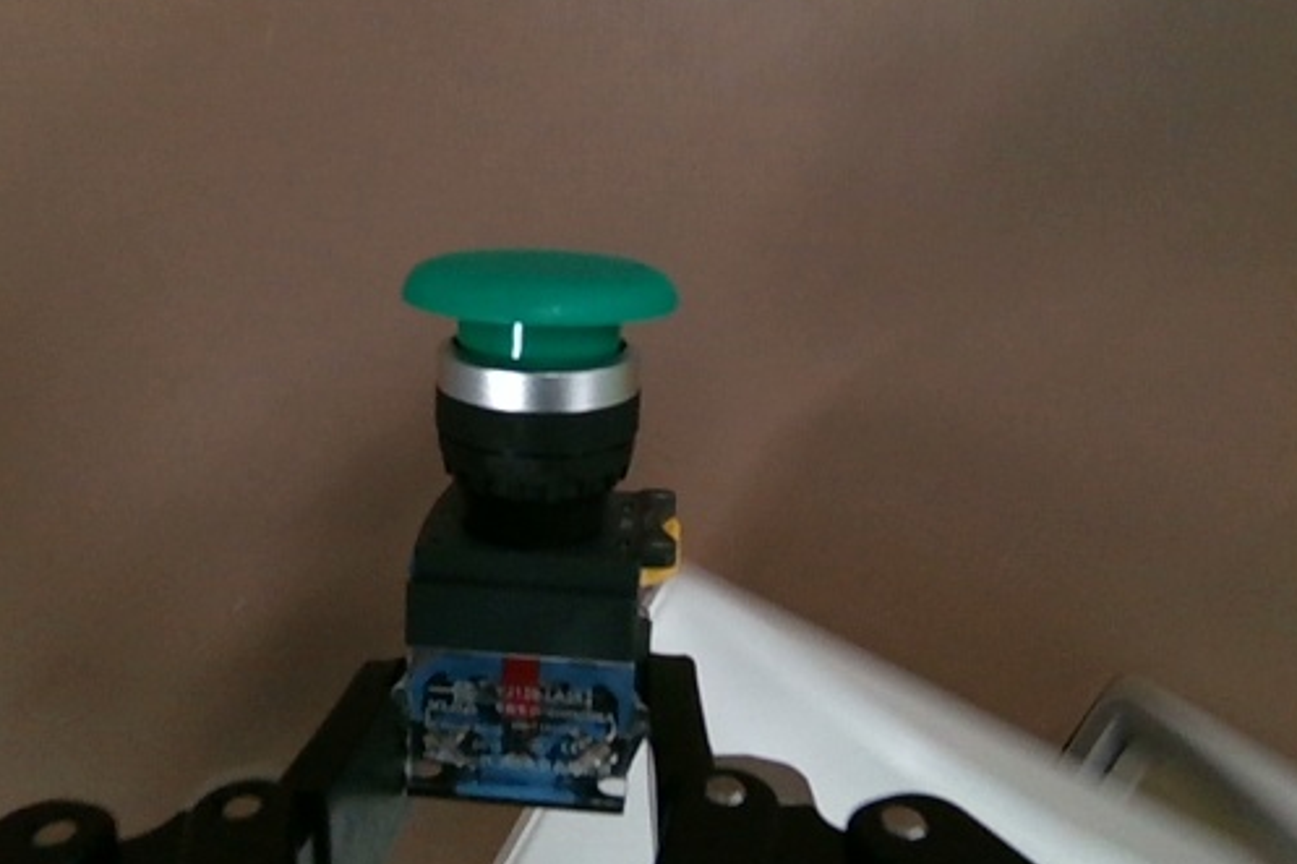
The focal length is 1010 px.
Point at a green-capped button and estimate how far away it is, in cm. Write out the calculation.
Location: (533, 309)
Edge pixels: (431, 310), (671, 310)
Apparent size = 671 − 431 = 240 px
Physical size ≈ 3.5 cm
Distance from the camera = focal length × physical size ÷ apparent size = 1010 × 3.5 ÷ 240 = 14.7 cm
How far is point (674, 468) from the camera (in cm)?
33.5
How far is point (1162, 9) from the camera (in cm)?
30.8
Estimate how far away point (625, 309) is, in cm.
14.3
